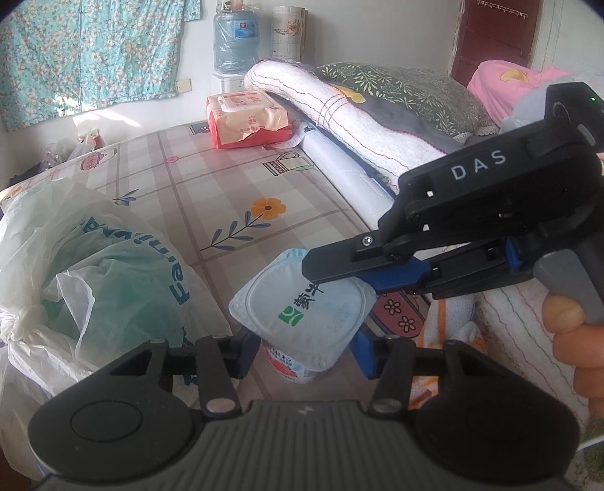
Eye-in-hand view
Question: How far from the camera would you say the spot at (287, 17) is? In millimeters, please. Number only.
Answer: 1210

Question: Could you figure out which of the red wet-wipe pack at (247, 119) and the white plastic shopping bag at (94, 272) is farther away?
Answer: red wet-wipe pack

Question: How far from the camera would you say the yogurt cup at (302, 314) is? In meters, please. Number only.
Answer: 0.134

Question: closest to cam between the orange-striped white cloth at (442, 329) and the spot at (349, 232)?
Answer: orange-striped white cloth at (442, 329)

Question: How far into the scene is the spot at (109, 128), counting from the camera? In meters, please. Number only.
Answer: 1.319

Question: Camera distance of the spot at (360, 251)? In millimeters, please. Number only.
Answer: 131

